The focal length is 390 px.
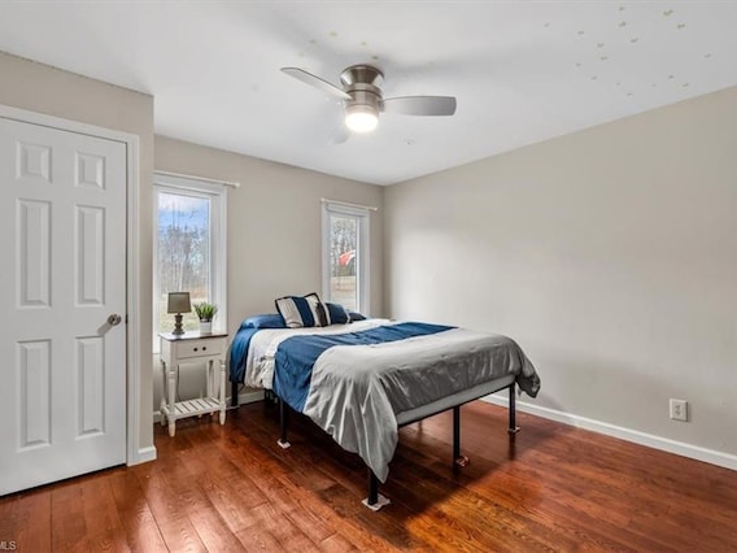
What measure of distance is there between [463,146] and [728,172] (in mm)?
1891

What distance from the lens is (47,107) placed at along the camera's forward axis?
2.28 metres

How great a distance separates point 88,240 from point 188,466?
1547 mm

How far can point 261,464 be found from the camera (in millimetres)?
2560

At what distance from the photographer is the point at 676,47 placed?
6.63ft

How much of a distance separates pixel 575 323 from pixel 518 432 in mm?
1019

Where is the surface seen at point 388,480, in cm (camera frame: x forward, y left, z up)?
(234, -12, -124)

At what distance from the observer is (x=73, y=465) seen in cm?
234

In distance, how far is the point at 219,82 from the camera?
2.42 m

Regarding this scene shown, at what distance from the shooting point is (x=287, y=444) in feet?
9.33

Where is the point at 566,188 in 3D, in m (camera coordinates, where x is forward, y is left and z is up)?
(3.27, -1.69, 0.75)

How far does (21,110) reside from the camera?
7.21 feet

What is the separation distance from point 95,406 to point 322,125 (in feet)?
8.12

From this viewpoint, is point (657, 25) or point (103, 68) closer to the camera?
point (657, 25)

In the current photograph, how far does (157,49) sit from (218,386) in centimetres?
268

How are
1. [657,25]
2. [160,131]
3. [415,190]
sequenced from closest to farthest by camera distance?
[657,25] < [160,131] < [415,190]

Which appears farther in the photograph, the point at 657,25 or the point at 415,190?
the point at 415,190

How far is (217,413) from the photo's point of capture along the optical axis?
3.46 metres

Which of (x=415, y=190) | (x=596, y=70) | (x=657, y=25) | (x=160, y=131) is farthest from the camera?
(x=415, y=190)

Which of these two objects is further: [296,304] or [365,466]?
[296,304]

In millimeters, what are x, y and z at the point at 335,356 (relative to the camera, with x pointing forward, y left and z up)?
(2350, 198, -483)

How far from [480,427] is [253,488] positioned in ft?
6.01

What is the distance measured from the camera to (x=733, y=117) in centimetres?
244
